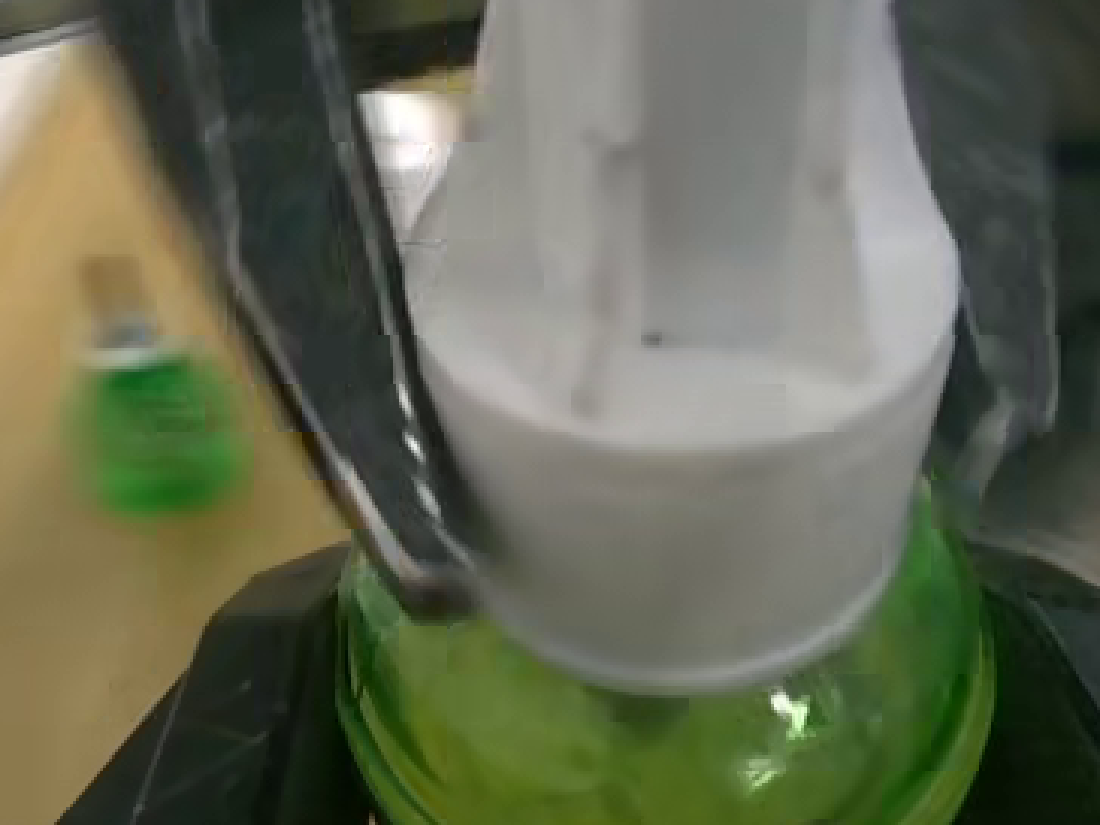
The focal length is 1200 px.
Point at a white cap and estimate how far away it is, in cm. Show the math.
Position in the image: (687, 282)
Edges: (418, 225), (941, 225)
Apparent size = 941 - 418 = 523 px
True size ≈ 2.4 cm
Distance = focal length × true size / apparent size = 1200 × 2.4 / 523 = 5.5 cm
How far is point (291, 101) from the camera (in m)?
0.066
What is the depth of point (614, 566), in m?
0.056
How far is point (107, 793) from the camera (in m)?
0.064
